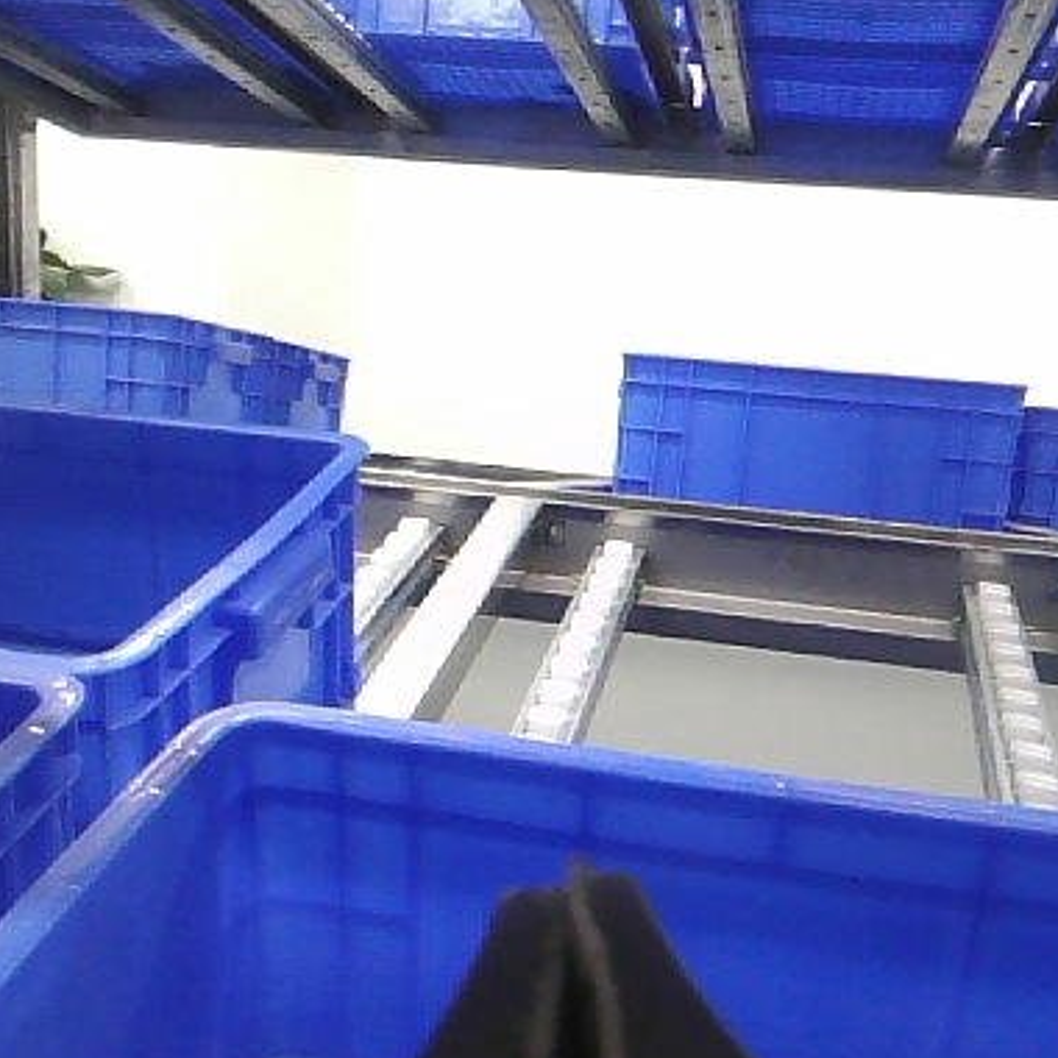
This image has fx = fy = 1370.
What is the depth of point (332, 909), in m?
0.533
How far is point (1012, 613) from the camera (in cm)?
107.2
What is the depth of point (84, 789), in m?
0.527
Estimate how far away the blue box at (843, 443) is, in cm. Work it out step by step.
Real span ≈ 42.4 cm
Opposite edges: (619, 425), (1015, 458)
Span in pixels = √((1015 - 619)² + (458 - 425)²) = 397 px
Depth = focal length × real span / span in pixels = 1370 × 42.4 / 397 = 146.3 cm
